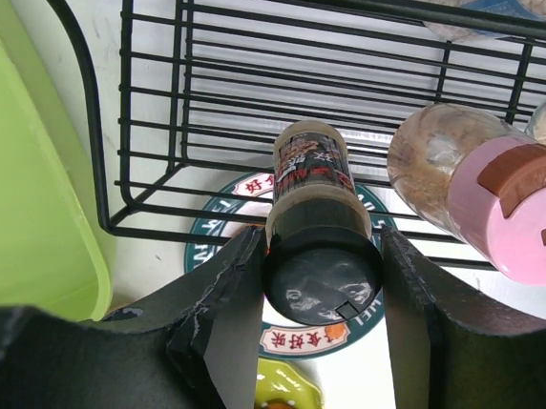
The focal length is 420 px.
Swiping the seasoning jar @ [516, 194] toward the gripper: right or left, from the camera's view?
left

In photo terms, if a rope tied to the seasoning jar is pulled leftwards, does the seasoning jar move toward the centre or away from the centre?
toward the centre

